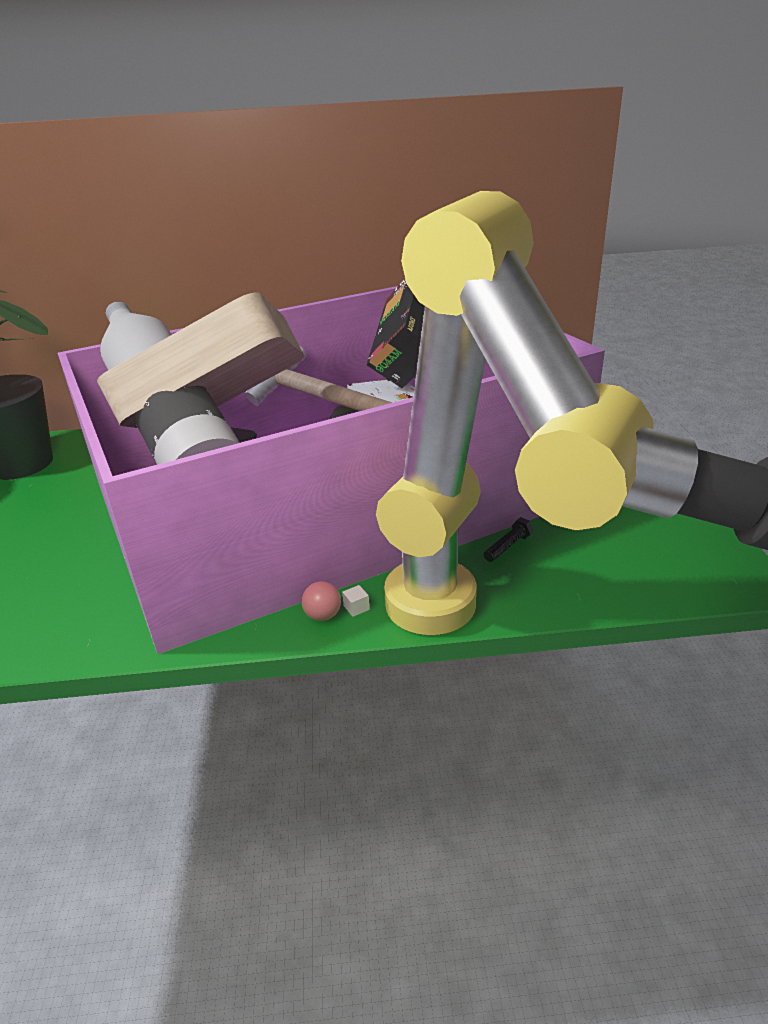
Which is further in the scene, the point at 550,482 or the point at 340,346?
the point at 340,346

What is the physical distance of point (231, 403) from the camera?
42.95 inches

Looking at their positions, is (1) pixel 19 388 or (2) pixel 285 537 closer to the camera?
(2) pixel 285 537

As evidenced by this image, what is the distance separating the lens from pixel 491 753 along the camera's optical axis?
1634 millimetres

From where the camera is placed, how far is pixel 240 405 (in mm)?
1100

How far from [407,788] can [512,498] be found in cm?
92.0

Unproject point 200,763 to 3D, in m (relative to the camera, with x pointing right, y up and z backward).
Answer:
(-0.433, -0.593, -1.649)

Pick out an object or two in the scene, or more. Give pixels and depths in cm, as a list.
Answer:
- block (356, 600): 79.6 cm
- bin (207, 357): 74.9 cm

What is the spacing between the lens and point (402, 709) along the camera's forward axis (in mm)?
1755

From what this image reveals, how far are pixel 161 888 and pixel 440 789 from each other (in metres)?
0.61

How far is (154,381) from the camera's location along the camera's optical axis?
75.5 centimetres

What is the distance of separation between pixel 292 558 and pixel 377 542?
109 millimetres

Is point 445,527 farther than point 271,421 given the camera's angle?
No

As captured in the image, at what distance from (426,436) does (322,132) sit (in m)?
0.78

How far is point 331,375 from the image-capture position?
1149 mm

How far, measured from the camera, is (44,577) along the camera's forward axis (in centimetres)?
89.5

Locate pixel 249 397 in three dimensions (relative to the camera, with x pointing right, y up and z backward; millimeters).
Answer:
(-198, 168, -1027)

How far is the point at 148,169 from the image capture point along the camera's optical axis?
3.884 ft
